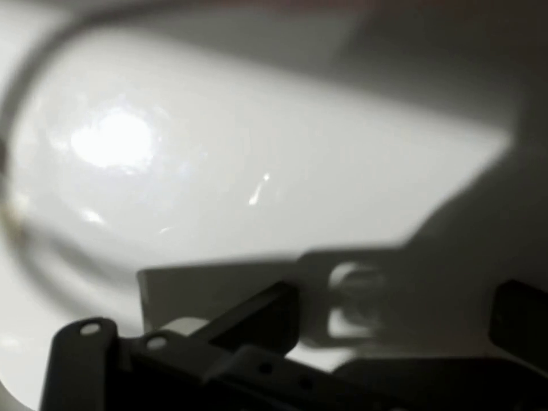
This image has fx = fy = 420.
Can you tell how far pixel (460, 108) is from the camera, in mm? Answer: 130 mm
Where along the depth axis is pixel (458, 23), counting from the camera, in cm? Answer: 12.3 cm
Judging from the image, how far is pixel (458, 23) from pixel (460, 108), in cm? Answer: 2.5 cm
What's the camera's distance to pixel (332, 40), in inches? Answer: 5.2 in
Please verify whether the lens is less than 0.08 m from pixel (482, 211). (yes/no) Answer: No
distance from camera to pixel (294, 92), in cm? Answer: 14.1 cm
